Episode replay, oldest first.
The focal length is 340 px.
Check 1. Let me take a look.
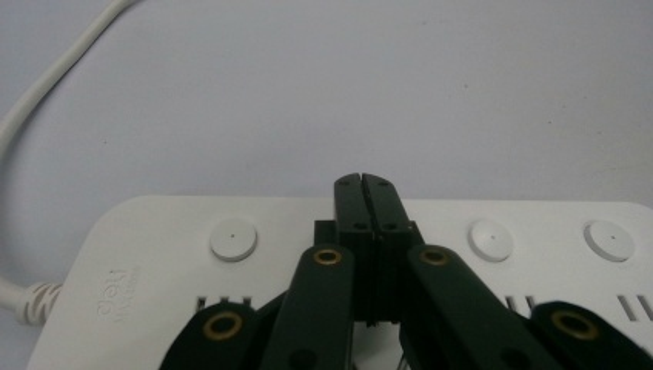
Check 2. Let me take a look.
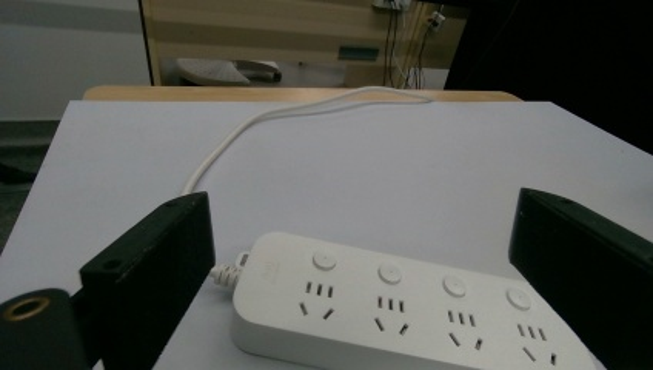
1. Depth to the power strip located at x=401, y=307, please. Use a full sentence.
Seen from the camera, the power strip located at x=401, y=307 lies at a depth of 19.2 cm.
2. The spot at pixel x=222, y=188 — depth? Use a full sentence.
The scene depth at the spot at pixel x=222, y=188 is 29.3 cm.
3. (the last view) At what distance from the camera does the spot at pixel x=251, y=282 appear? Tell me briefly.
The depth of the spot at pixel x=251, y=282 is 18.6 cm.
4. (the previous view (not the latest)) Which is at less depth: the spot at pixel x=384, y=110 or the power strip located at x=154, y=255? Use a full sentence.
Depth-wise, of the spot at pixel x=384, y=110 and the power strip located at x=154, y=255, the nearer is the power strip located at x=154, y=255.
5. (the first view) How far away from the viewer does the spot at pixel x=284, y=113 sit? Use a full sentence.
The z-distance from the camera to the spot at pixel x=284, y=113 is 18.5 cm.
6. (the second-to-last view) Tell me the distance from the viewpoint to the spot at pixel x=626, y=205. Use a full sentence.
The picture puts the spot at pixel x=626, y=205 at a depth of 12.3 cm.
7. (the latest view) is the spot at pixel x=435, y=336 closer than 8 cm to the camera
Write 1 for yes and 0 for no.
0
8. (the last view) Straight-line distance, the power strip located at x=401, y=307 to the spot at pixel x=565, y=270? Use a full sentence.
The segment joining the power strip located at x=401, y=307 and the spot at pixel x=565, y=270 has a length of 12.7 cm.
